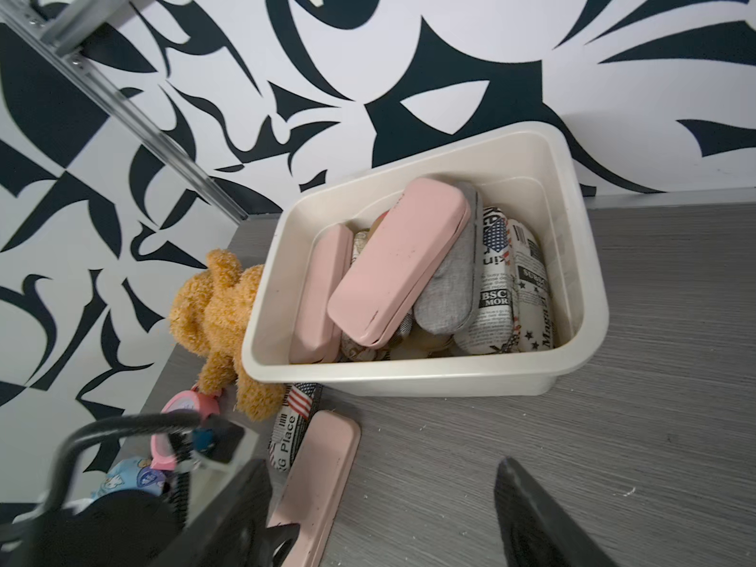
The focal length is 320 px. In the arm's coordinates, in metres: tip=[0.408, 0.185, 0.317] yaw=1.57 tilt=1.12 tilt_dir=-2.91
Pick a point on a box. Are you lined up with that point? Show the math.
Box: at (516, 162)
Going straight down, the gripper lands at: (519, 510)
Gap right in the picture: about 0.074 m
Gap up in the picture: about 0.277 m
Picture right, in the arm's axes = (cos(yaw), sin(yaw)) = (cos(1.57), sin(1.57)) = (0.001, 1.000)
Picture up, in the arm's axes = (-sin(yaw), cos(yaw)) = (-1.000, 0.001)
Move = gap right * picture right + gap up * picture up = 0.074 * (0.001, 1.000) + 0.277 * (-1.000, 0.001) = (-0.277, 0.074) m
Target = tip + move = (0.408, 0.185) + (-0.277, 0.074) = (0.131, 0.259) m
Distance to move = sqrt((-0.277)^2 + 0.074^2) = 0.287 m
Lined up (within 0.02 m)? 0.287 >= 0.02, so no
